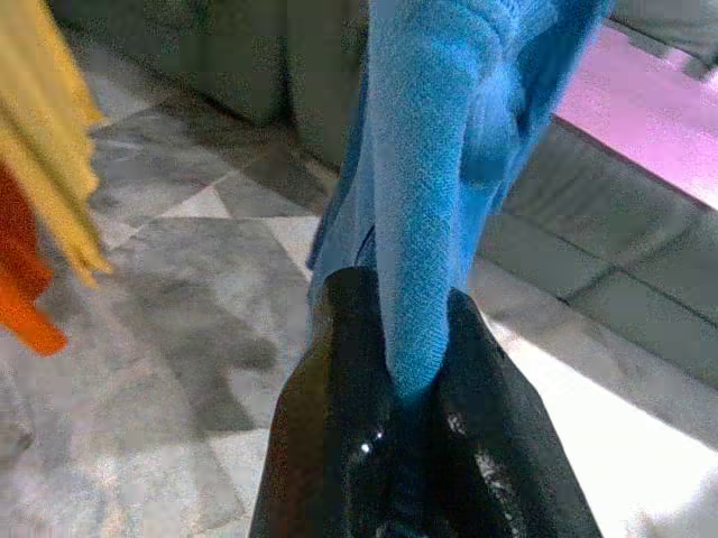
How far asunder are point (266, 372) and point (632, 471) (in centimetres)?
68.9

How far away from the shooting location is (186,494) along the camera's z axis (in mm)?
695

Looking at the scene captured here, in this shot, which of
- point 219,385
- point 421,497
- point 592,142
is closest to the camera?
point 421,497

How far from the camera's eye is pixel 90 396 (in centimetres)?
74.7

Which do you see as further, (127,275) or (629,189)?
(127,275)

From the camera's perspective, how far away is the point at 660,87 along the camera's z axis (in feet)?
2.552

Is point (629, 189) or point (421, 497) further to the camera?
point (629, 189)

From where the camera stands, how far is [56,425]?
716mm

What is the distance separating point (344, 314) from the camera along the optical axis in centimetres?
7.0

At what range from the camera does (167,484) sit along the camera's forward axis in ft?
2.291

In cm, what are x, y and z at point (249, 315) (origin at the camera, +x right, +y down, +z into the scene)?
(-21.1, 8.6, 85.5)

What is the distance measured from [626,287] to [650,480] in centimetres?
35.3

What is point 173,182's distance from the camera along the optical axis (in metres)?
0.966

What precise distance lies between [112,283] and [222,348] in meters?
0.246

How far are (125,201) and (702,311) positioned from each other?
110.9 centimetres

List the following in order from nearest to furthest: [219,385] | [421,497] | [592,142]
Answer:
[421,497] < [592,142] < [219,385]

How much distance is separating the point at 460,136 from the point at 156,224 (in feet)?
3.138

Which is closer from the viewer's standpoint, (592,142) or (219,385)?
(592,142)

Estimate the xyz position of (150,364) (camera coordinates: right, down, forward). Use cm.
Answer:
(-36.6, 16.5, 78.7)

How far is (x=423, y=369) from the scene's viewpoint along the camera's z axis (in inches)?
2.41

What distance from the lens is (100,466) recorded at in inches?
27.42

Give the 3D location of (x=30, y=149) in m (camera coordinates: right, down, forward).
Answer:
(-0.388, -0.141, 0.531)

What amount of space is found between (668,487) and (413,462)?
1.010m
